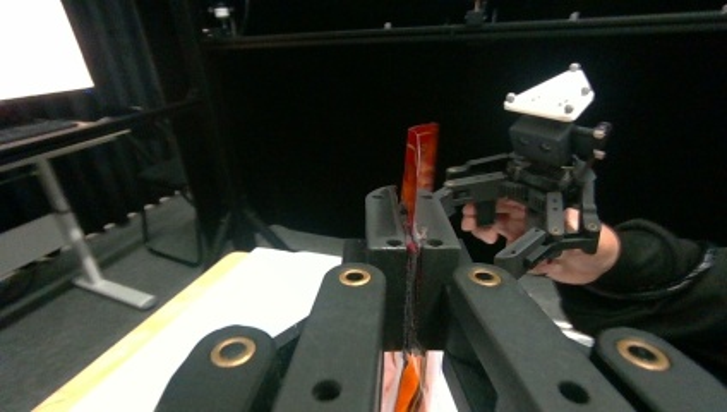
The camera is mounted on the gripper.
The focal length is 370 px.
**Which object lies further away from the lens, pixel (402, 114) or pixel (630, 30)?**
pixel (402, 114)

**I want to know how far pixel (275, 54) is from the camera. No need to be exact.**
about 1.4 m

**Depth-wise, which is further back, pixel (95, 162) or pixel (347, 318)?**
pixel (95, 162)

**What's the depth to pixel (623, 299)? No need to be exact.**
about 0.3 m

